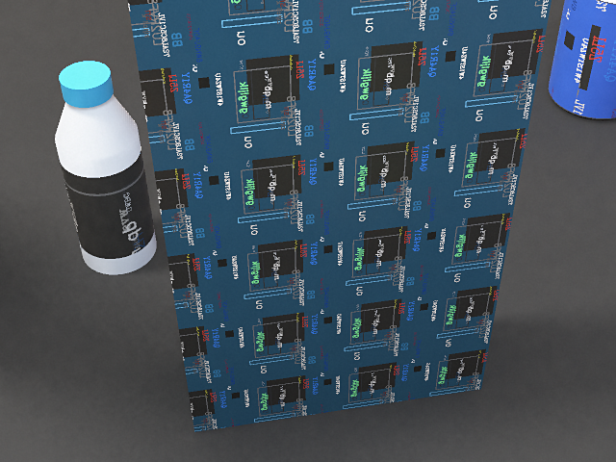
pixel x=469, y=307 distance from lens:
522 millimeters
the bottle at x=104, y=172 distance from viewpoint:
590 millimeters
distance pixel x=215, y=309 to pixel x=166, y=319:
139 millimeters
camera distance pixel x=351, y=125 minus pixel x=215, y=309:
-64 millimeters
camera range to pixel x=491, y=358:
593 millimeters
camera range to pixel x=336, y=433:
554 millimeters
